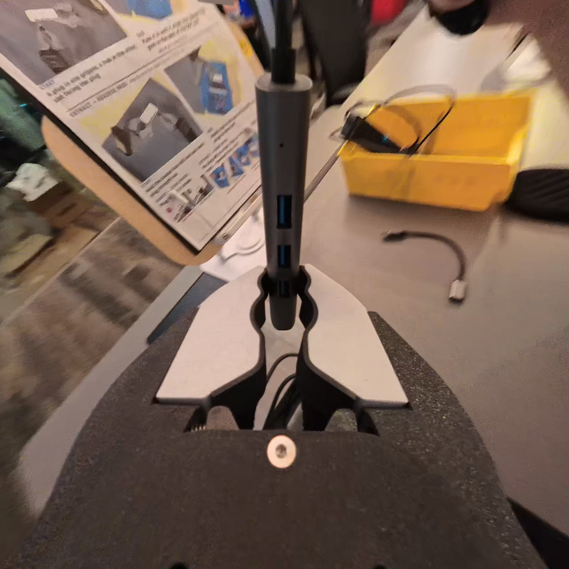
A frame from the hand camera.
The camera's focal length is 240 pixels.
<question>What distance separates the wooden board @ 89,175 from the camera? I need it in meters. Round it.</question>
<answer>0.27 meters, roughly.</answer>
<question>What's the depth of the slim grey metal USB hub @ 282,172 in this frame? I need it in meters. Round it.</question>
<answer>I'd say 0.07 meters.</answer>
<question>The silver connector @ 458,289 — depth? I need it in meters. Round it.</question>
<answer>About 0.36 meters from the camera.</answer>
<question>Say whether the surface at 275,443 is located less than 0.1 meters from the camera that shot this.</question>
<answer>Yes.</answer>
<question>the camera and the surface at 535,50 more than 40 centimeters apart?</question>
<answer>Yes.</answer>
